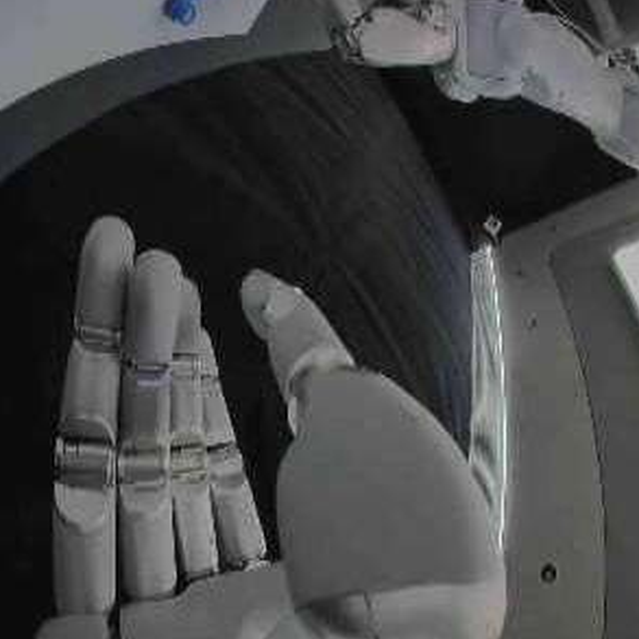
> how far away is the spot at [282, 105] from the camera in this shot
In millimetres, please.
Approx. 1117 mm
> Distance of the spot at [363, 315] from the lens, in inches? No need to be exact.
Approx. 44 in
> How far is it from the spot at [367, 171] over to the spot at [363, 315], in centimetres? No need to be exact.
Approx. 74 cm
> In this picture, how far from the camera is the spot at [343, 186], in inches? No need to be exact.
Approx. 50 in
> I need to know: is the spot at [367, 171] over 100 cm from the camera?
Yes
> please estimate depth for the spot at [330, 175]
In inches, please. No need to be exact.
Approx. 48 in
